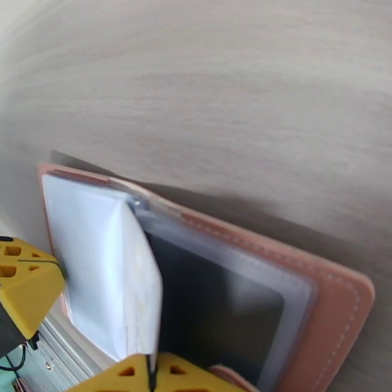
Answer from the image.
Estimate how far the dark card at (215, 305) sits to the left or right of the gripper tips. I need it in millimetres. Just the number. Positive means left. -15
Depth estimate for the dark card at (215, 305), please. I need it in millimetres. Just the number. 83
